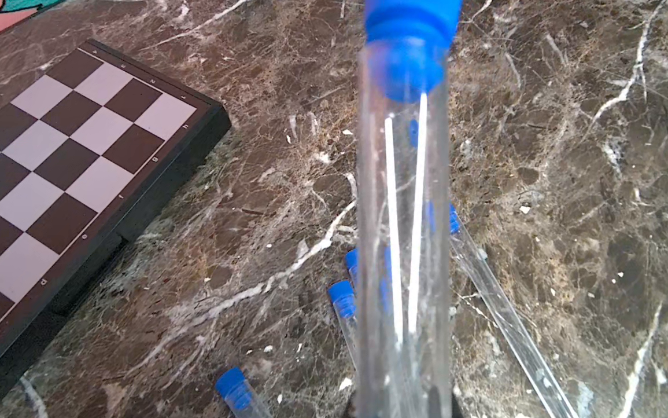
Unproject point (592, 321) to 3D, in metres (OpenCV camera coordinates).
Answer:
(0.178, 0.072, 0.248)

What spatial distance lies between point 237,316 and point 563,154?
0.281 metres

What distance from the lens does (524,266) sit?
26.9 centimetres

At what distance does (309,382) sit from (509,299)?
144 millimetres

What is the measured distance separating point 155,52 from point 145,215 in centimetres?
17.3

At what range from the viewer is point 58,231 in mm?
288

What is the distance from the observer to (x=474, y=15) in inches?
15.02

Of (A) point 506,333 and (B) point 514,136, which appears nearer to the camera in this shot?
(A) point 506,333

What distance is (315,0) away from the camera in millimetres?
411

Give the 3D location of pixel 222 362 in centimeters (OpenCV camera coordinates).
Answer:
(-6.8, 9.1, 26.9)

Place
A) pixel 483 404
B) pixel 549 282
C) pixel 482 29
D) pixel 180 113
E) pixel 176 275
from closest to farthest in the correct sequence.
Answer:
pixel 483 404 < pixel 549 282 < pixel 176 275 < pixel 180 113 < pixel 482 29

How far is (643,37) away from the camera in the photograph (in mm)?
347

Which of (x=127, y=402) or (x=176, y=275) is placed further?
(x=176, y=275)

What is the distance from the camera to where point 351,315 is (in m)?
0.262

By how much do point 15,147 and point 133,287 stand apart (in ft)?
0.442

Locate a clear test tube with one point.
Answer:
(403,268)

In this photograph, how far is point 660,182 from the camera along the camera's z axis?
11.13 inches

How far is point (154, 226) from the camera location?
12.44 inches
